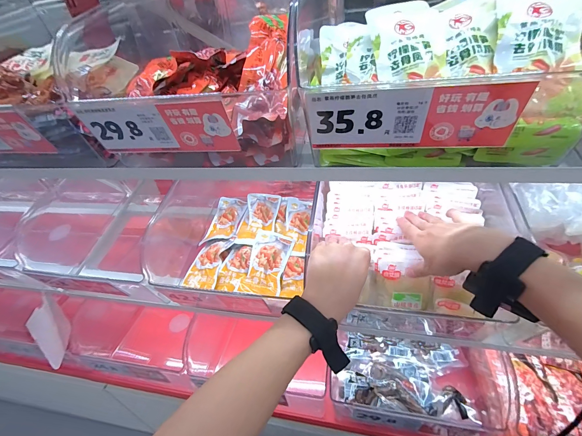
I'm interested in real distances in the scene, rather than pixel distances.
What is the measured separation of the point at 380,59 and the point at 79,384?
1649 millimetres

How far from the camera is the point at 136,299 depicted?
20.18 inches

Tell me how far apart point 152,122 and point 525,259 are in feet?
1.235

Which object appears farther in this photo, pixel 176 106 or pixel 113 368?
pixel 113 368

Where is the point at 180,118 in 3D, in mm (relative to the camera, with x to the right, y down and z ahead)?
(-111, -100, 285)

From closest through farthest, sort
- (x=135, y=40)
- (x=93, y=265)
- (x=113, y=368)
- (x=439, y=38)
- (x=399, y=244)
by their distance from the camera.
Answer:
1. (x=439, y=38)
2. (x=399, y=244)
3. (x=113, y=368)
4. (x=93, y=265)
5. (x=135, y=40)

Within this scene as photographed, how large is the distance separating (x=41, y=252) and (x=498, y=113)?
973 mm

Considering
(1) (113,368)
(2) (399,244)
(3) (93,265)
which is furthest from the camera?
(3) (93,265)

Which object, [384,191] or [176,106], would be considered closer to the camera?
[176,106]

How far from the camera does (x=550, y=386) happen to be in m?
0.440

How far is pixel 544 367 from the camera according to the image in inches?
18.15

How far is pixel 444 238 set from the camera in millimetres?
312

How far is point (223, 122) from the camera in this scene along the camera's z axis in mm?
279

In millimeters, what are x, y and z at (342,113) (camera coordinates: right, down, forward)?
(46, -92, 251)

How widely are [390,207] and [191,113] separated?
32.8 cm

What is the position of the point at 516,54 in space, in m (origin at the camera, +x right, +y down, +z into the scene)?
(0.198, -0.143, 0.249)

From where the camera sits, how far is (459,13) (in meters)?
0.268

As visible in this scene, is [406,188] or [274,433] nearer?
[406,188]

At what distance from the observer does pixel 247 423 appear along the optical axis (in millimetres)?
241

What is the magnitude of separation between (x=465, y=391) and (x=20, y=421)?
1.796 metres

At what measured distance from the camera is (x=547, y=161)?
260mm

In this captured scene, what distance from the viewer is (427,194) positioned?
0.458m

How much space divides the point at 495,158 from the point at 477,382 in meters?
0.427
